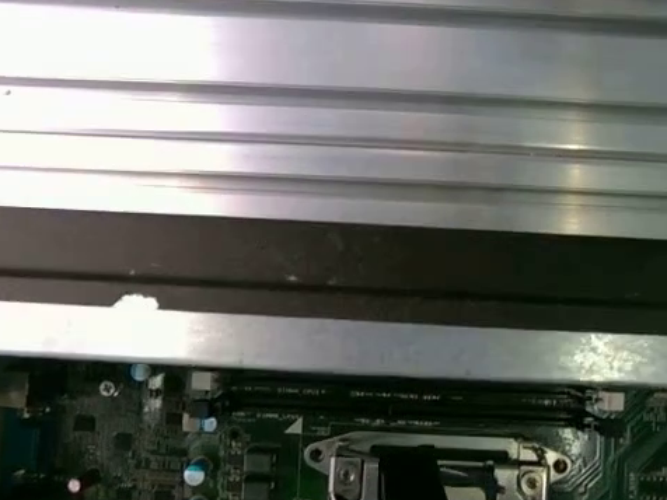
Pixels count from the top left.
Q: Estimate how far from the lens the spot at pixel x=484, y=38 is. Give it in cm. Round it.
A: 24
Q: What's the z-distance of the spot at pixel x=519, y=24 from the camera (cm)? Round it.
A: 24
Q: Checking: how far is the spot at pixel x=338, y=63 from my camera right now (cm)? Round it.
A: 25
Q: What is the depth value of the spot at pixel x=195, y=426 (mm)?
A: 217
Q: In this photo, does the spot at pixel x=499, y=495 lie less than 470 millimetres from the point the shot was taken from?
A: yes
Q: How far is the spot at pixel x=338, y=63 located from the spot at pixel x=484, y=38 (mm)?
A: 66
